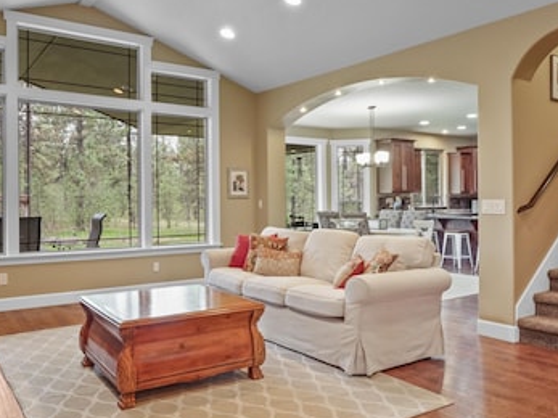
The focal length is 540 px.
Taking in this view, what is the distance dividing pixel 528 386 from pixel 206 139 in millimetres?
5062

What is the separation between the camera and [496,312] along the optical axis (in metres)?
4.71

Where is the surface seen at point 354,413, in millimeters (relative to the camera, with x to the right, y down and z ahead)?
(417, 1139, 3046)

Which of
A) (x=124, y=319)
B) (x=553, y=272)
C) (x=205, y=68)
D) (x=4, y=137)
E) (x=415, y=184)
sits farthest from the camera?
(x=415, y=184)

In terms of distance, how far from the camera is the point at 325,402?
3.21m

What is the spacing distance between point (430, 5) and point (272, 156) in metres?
3.41

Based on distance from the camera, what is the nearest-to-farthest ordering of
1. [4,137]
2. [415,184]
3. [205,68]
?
1. [4,137]
2. [205,68]
3. [415,184]

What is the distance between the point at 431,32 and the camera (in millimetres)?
5044

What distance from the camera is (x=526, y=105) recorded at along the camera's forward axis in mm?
4699

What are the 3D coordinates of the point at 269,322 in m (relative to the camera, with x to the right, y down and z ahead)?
(-0.08, 0.93, 4.47)

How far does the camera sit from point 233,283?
15.6 ft

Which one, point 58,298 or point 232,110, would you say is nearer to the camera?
point 58,298

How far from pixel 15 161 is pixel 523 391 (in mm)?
5258

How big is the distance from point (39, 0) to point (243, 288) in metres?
3.91

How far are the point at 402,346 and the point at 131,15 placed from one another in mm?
4869

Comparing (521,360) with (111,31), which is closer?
(521,360)

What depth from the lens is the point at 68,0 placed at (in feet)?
19.8

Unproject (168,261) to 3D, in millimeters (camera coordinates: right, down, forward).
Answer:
(-1439, 669, 6919)

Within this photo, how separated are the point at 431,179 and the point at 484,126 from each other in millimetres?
8195

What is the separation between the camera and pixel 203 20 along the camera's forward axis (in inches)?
236

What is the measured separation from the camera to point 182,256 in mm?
7048

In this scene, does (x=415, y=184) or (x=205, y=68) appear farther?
(x=415, y=184)

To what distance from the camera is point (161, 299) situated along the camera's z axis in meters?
3.78
